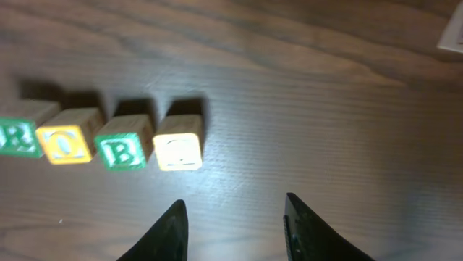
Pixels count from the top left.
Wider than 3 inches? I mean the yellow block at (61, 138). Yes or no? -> no
